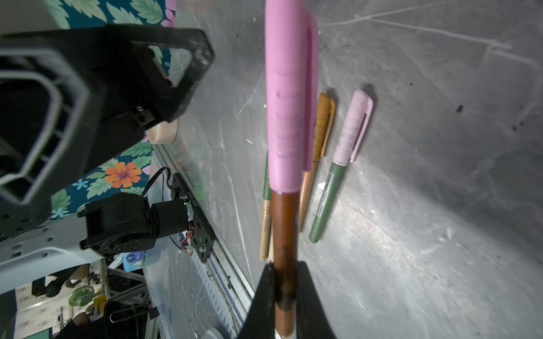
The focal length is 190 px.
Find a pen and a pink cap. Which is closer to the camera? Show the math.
Pen: at (359, 113), depth ≈ 14.9 cm
Pink cap: at (291, 24), depth ≈ 5.3 cm
Comparison: 5.3 < 14.9
Closer to the camera: pink cap
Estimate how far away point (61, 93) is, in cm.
6.2
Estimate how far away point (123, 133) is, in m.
0.130
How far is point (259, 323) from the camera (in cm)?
6.0
